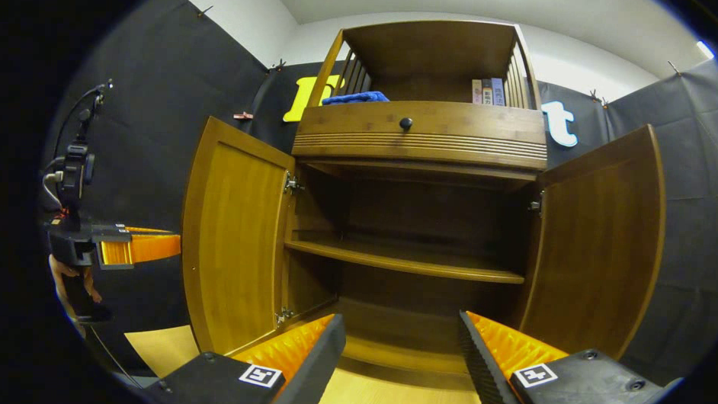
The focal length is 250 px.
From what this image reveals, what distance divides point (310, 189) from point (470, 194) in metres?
0.514

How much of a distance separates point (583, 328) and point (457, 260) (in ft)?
1.317

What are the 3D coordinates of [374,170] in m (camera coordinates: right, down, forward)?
(0.036, -0.086, 0.580)

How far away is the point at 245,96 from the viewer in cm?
111.9

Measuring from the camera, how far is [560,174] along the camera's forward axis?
285 mm

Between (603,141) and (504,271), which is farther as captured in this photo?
(603,141)

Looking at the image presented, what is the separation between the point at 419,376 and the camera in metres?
0.496

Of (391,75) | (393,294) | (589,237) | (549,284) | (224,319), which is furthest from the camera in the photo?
(391,75)

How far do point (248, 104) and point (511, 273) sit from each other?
4.675 ft

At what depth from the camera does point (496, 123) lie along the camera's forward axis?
0.414 m

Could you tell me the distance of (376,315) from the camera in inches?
29.70

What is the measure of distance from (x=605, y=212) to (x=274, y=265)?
623 mm

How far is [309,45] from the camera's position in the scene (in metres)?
1.559

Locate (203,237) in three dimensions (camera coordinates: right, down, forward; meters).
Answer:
(-0.276, 0.067, 0.362)

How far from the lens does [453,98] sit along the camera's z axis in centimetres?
85.0

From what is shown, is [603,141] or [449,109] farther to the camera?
[603,141]

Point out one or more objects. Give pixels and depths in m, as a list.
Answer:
- wooden shoe cabinet (420,136): 0.469 m
- blue cloth (355,97): 0.602 m

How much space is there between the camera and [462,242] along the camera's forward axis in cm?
73.9
